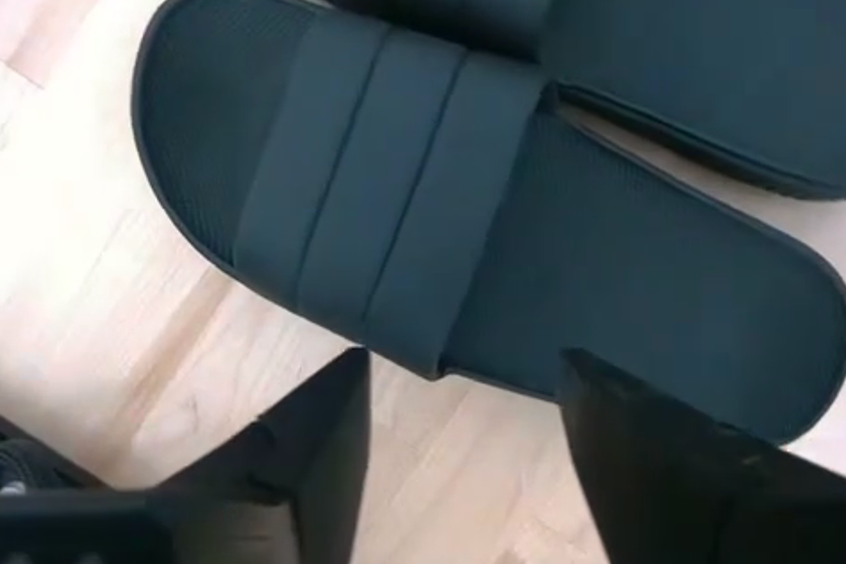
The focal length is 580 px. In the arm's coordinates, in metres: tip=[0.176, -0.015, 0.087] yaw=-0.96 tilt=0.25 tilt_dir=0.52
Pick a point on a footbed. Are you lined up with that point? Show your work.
Footbed: at (632, 272)
Where the gripper would land: (455, 334)
Gap right in the picture ≈ 0.059 m
Gap up in the picture ≈ 0.013 m
Picture right, in the arm's axes = (cos(yaw), sin(yaw)) = (cos(-0.96), sin(-0.96)) = (0.574, -0.819)
Picture up, in the arm's axes = (-sin(yaw), cos(yaw)) = (0.819, 0.574)
Move = gap right · picture right + gap up · picture up = 0.059 · (0.574, -0.819) + 0.013 · (0.819, 0.574) = (0.045, -0.041) m
Target = tip + move = (0.176, -0.015) + (0.045, -0.041) = (0.221, -0.056) m
Length of the move = √(0.045² + (-0.041)²) = 0.061 m
Lined up (within 0.02 m)? 0.061 ≥ 0.02, so no
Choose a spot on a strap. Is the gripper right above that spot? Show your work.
Strap: at (406, 113)
Where the gripper would land: (455, 334)
Gap right in the picture ≈ -0.013 m
Gap up in the picture ≈ 0.058 m
Picture right, in the arm's axes = (cos(yaw), sin(yaw)) = (cos(-0.96), sin(-0.96)) = (0.574, -0.819)
Picture up, in the arm's axes = (-sin(yaw), cos(yaw)) = (0.819, 0.574)
Move = gap right · picture right + gap up · picture up = -0.013 · (0.574, -0.819) + 0.058 · (0.819, 0.574) = (0.040, 0.044) m
Target = tip + move = (0.176, -0.015) + (0.040, 0.044) = (0.216, 0.029) m
Length of the move = √(0.040² + 0.044²) = 0.059 m
Lined up (within 0.02 m)? 0.059 ≥ 0.02, so no
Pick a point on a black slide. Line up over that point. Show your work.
Black slide: at (373, 174)
Where the gripper would land: (455, 334)
Gap right in the picture ≈ -0.022 m
Gap up in the picture ≈ 0.042 m
Picture right, in the arm's axes = (cos(yaw), sin(yaw)) = (cos(-0.96), sin(-0.96)) = (0.574, -0.819)
Picture up, in the arm's axes = (-sin(yaw), cos(yaw)) = (0.819, 0.574)
Move = gap right · picture right + gap up · picture up = -0.022 · (0.574, -0.819) + 0.042 · (0.819, 0.574) = (0.022, 0.042) m
Target = tip + move = (0.176, -0.015) + (0.022, 0.042) = (0.198, 0.027) m
Length of the move = √(0.022² + 0.042²) = 0.047 m
Lined up before the move (within 0.02 m)? 0.047 ≥ 0.02, so no
